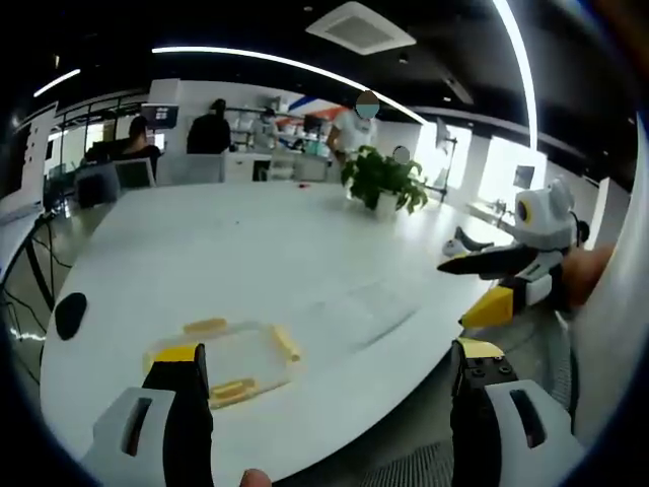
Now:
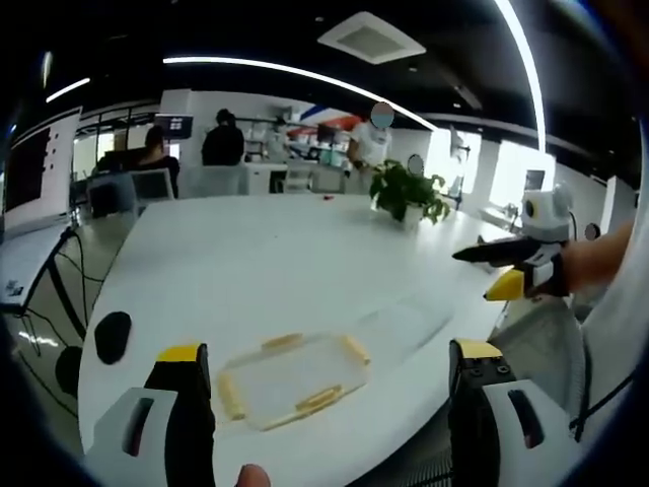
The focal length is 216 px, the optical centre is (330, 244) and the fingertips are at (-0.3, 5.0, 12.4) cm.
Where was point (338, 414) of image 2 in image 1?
[259, 409]
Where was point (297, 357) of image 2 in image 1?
[220, 344]
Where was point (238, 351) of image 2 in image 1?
[169, 332]
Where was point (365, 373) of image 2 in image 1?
[289, 370]
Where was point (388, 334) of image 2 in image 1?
[331, 328]
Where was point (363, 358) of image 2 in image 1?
[290, 353]
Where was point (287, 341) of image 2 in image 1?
[211, 326]
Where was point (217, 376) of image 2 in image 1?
[144, 355]
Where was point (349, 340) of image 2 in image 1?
[277, 332]
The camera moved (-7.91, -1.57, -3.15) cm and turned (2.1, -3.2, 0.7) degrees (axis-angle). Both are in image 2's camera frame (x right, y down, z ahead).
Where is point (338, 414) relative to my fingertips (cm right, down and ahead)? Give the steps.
Same point in image 1: (259, 409)
Lens distortion: too large to triangulate
Estimated depth ≈ 19.5 cm
Right of the camera ≈ 1.0 cm
Down from the camera ≈ 20.0 cm
From the fingertips = (right, down, depth) − fingertips = (1.0, 20.0, 19.5) − (-0.3, 5.0, 12.4) = (1.3, 15.0, 7.1) cm
Between the fingers? no
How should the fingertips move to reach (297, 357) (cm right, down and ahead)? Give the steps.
Same point in image 1: (220, 344)
Lens distortion: too large to triangulate
Estimated depth ≈ 26.9 cm
Right of the camera ≈ -4.5 cm
Down from the camera ≈ 15.8 cm
From the fingertips = (right, down, depth) − fingertips = (-4.5, 15.8, 26.9) − (-0.3, 5.0, 12.4) = (-4.2, 10.8, 14.5) cm
Between the fingers? no
